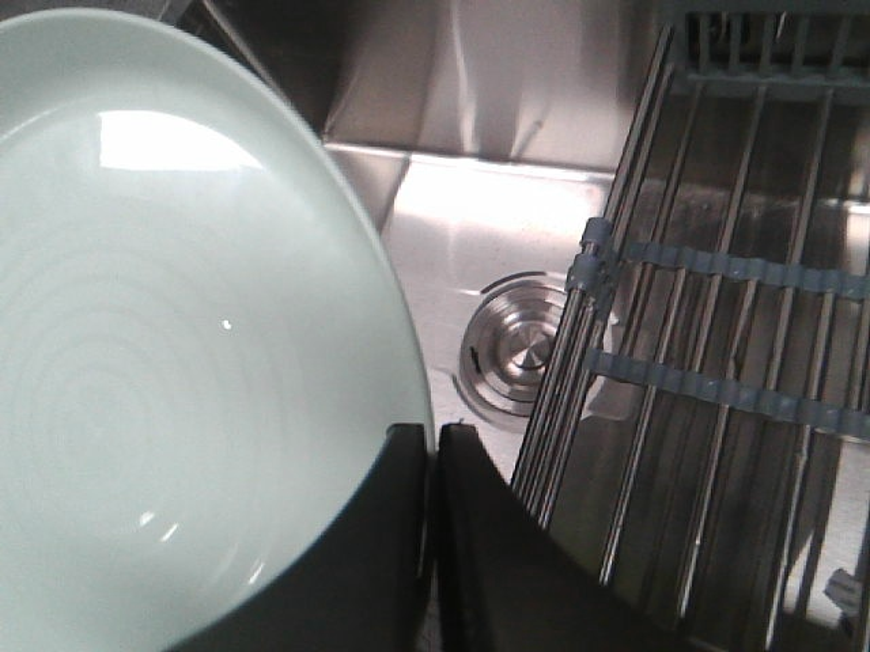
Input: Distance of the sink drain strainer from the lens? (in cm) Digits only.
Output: 53.9
